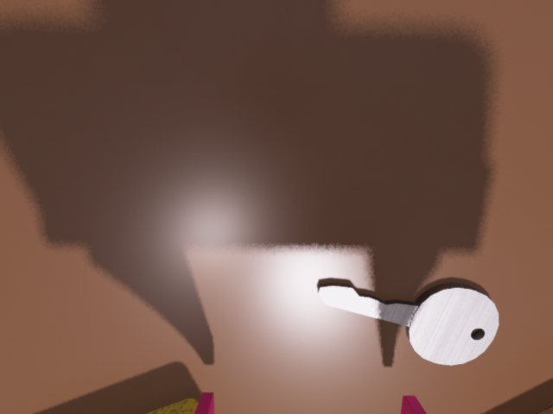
The spot at (152, 120) vs. the key located at (429, 318) — which is nearer the gripper? Answer: key located at (429, 318)
how much further does the gripper need to advance to be level with the spot at (159, 15)
Report lengths in centimeters. Just the number. Answer: 1.0
Robot, how far are your fingertips from the spot at (369, 323), in centimeters? Just the number. Answer: 2.8
How far do I need to slide sideways to line up with the spot at (159, 15), in centimeters? Just the number. Count left as positive. Answer: +3.4
Measure how far the spot at (159, 15) sits above or below the gripper's centerline in the wrist view. Report lengths in centimeters. Just the number. Count down as positive. Answer: -9.6
